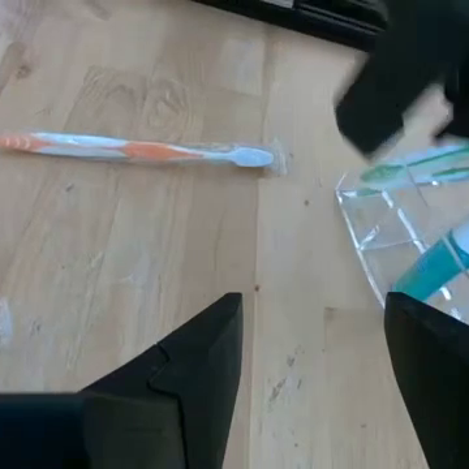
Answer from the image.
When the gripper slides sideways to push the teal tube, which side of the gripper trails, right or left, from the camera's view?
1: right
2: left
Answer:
2: left
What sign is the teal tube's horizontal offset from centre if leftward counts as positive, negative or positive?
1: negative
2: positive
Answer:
1: negative
